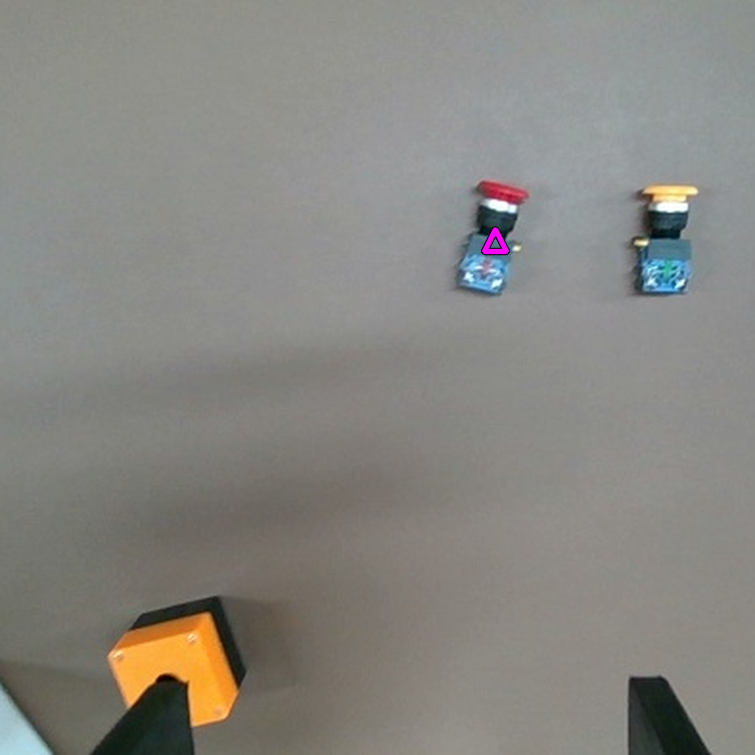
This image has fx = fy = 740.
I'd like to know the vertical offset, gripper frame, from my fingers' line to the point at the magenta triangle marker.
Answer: 147 mm up
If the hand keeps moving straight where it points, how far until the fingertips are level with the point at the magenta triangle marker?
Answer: Roughly 391 mm
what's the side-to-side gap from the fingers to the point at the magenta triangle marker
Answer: 41 mm to the right
